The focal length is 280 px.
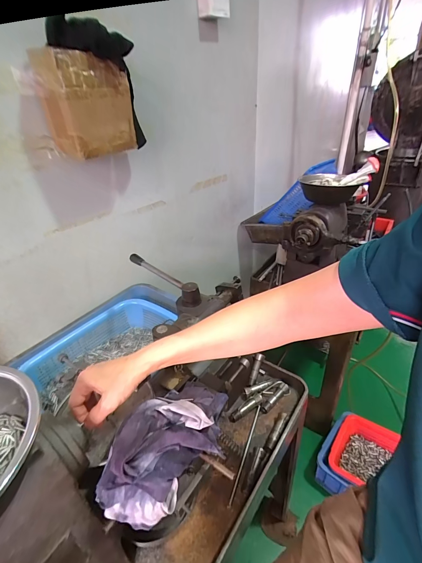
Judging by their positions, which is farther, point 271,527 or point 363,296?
point 271,527

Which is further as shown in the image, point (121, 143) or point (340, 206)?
point (340, 206)

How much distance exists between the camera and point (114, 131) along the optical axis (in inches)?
23.56

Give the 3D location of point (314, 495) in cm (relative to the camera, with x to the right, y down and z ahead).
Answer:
(37.3, 77.3, 100.2)

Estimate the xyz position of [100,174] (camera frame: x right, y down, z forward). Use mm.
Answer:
(-284, -274, 709)

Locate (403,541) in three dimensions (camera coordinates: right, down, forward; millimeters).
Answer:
(169, 228, 244)

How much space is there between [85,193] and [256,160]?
49.77 inches

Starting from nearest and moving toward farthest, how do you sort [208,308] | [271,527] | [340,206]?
[208,308] < [340,206] < [271,527]

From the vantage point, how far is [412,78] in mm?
1319

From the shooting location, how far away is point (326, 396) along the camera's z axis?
1120mm

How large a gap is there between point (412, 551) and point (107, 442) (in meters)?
0.352

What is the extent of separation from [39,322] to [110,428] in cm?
44.2

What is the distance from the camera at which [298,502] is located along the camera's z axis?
979 millimetres

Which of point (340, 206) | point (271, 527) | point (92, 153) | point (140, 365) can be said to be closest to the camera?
point (140, 365)

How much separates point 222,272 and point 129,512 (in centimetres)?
88.7

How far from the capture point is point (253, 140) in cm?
141.0

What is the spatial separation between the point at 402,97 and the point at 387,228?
0.777 meters

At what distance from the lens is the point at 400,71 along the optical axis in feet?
4.204

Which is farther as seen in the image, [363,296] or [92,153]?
[92,153]

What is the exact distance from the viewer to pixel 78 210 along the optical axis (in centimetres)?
70.2

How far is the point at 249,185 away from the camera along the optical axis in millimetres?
1854

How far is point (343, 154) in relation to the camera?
118.9 cm

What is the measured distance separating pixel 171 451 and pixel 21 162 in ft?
2.048
